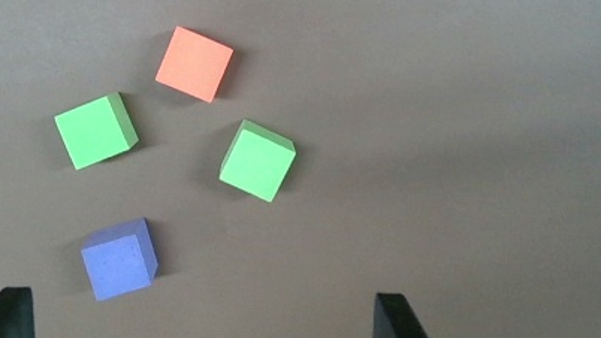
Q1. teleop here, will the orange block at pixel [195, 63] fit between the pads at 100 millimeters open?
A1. Yes

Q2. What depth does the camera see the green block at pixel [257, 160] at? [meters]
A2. 0.59 meters.

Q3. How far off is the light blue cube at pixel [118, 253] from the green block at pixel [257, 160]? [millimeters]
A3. ~176 millimeters

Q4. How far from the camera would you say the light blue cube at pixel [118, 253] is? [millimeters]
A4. Close to 606 millimeters.

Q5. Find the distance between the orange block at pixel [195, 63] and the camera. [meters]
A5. Around 0.59 meters.

